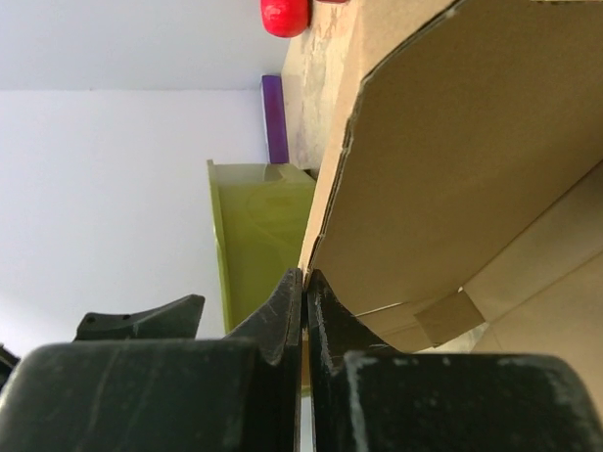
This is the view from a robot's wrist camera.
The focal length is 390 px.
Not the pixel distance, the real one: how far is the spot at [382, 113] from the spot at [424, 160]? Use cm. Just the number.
3.1
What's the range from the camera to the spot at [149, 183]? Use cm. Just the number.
79.4
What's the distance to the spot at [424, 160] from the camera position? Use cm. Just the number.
11.6
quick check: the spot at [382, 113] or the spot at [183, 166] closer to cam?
spot at [382, 113]
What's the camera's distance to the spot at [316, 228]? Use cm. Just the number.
12.7
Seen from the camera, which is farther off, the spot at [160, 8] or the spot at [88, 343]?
spot at [160, 8]
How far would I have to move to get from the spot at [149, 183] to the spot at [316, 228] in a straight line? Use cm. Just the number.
74.4
